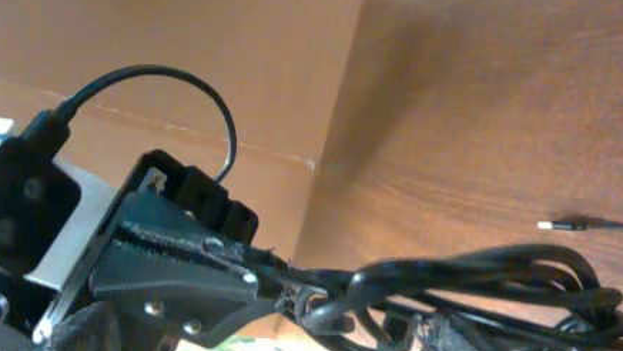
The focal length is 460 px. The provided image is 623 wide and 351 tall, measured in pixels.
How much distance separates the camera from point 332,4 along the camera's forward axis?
3.166ft

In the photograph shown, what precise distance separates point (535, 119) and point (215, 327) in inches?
14.79

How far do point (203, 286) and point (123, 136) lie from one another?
79.8cm

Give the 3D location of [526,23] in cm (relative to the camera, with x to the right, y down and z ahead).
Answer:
(22.3, -15.9, 49.2)

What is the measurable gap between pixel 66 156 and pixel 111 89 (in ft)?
0.513

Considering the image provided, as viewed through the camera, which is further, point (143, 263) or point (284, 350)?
point (284, 350)

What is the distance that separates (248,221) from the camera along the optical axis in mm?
244

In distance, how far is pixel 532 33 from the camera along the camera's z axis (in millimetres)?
479

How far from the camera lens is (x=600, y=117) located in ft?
1.256

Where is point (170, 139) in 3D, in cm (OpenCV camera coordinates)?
(-28.3, -7.3, 90.6)

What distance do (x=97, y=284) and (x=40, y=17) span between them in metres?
0.831

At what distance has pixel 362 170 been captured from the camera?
2.601ft

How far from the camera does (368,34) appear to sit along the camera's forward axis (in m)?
0.914

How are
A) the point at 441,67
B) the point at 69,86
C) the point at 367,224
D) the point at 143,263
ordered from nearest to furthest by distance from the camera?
1. the point at 143,263
2. the point at 441,67
3. the point at 367,224
4. the point at 69,86

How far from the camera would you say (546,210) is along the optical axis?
0.413m

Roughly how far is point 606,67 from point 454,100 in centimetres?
20.5

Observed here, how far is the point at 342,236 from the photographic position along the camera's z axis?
80.5 centimetres

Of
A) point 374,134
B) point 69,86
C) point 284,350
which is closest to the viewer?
point 374,134

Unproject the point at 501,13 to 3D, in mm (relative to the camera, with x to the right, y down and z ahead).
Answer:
(215, -184, 535)

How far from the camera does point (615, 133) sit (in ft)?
1.206

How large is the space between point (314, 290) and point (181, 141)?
2.648 ft

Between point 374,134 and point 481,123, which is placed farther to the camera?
point 374,134

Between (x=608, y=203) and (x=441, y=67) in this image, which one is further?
(x=441, y=67)
